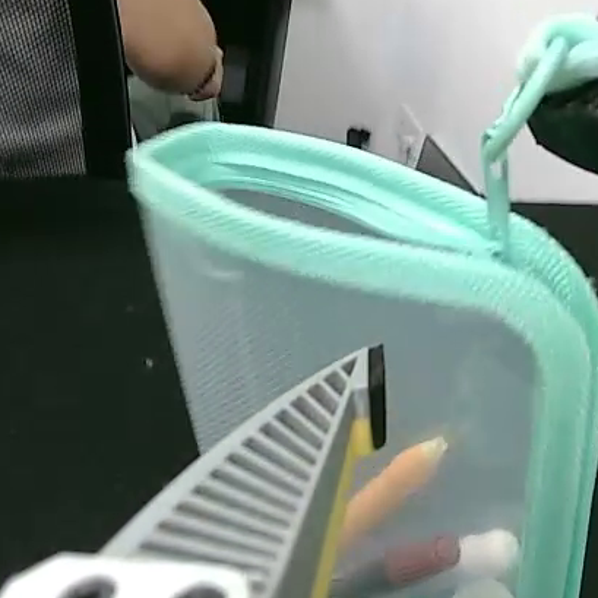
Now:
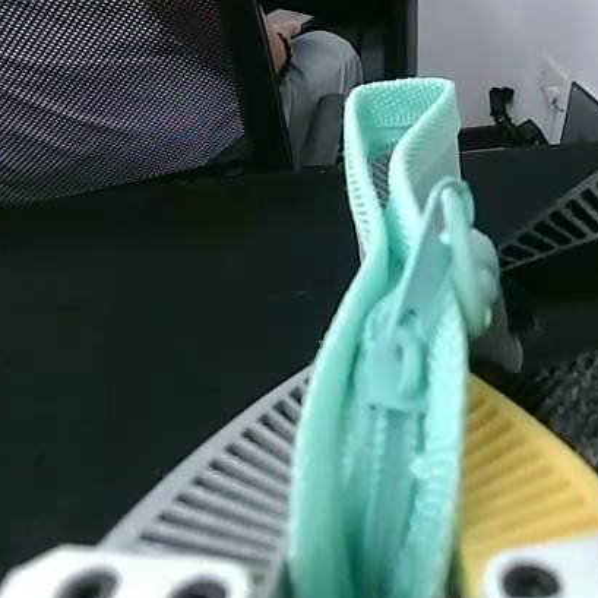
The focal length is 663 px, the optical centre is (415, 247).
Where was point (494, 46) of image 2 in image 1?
[358, 86]
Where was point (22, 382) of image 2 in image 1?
out of view
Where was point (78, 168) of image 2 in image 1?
out of view
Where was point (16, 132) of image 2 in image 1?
out of view
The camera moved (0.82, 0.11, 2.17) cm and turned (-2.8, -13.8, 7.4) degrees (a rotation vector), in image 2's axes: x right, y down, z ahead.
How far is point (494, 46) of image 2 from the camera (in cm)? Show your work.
Match in image 1: (358, 86)
Lens distortion: small
Without the rotation = (358, 86) rotated by (2.8, 13.8, -7.4) degrees = (496, 49)
Disparity in y = 49 - 46 = 3 px, too small to triangulate
Estimated depth ≈ 162.1 cm
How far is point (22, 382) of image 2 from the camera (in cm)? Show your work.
Match in image 1: out of view, so can't triangulate
Estimated depth ≈ 34.8 cm
